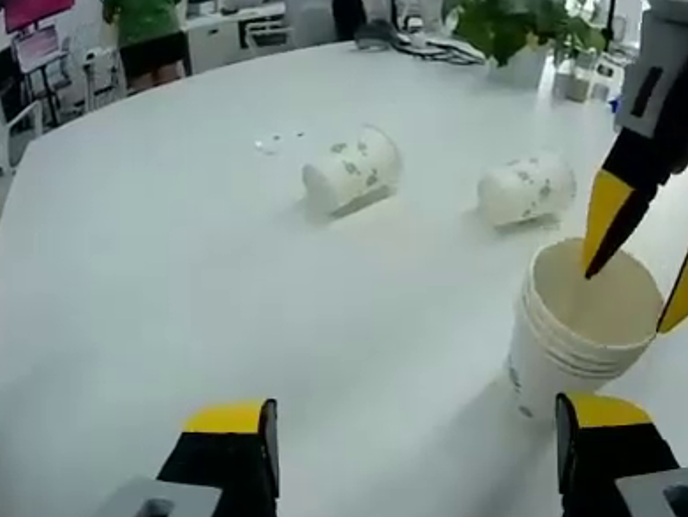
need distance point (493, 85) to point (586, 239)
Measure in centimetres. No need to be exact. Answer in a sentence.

distance from point (493, 85) to point (586, 239) is roughly 72 cm

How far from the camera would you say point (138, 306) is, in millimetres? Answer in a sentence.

Seen from the camera, point (138, 306) lies at a depth of 298 mm.

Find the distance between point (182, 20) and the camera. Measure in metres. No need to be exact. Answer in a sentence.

From the viewpoint of this photo, point (182, 20) is 1.96 m away.

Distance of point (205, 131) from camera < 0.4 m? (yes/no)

No

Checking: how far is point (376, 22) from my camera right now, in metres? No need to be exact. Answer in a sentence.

In this image, the depth of point (376, 22) is roughly 0.98 m.

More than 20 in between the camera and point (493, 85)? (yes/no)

Yes

